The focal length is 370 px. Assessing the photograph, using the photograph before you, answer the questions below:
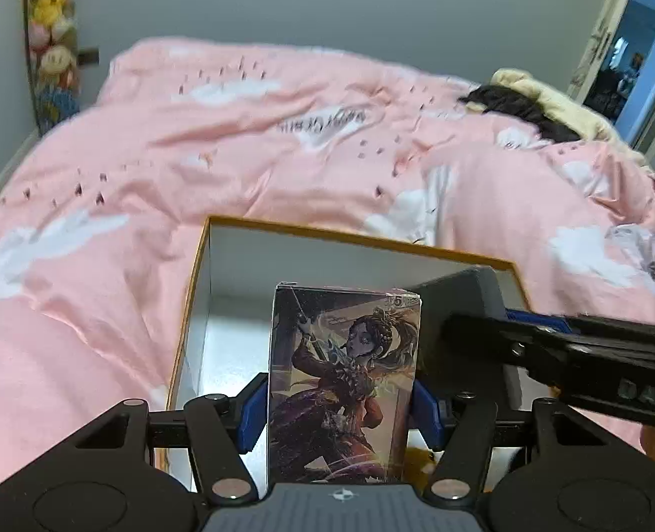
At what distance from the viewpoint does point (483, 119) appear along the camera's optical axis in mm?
805

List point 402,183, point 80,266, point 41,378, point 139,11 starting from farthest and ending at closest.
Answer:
1. point 139,11
2. point 402,183
3. point 80,266
4. point 41,378

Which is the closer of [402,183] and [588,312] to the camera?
[588,312]

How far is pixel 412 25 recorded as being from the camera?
5.293ft

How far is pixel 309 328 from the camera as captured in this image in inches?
4.91

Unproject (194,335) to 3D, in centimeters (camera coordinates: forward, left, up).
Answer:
(28.0, 10.6, -5.4)

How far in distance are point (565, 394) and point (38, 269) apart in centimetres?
38.0

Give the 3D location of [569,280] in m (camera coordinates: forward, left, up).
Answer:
(0.327, -0.250, -0.012)

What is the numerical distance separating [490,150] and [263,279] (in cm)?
36.8

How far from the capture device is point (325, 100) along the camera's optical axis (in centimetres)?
67.5

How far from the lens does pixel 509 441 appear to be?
83 millimetres

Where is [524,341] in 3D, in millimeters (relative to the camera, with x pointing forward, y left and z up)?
(122, -73, -27)

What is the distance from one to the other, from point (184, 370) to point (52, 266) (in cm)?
16.5

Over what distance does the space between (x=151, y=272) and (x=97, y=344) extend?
11.0cm

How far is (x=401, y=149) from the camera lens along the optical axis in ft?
1.924

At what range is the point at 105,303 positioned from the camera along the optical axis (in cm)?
27.1

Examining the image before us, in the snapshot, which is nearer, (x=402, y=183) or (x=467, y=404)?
(x=467, y=404)

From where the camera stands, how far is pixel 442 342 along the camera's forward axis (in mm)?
159

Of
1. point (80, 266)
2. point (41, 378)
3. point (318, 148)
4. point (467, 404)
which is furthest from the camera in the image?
point (318, 148)

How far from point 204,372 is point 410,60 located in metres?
1.955

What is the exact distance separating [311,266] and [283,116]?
1.385 ft

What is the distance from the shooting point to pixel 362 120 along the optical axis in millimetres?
667

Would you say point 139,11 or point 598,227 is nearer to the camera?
point 598,227
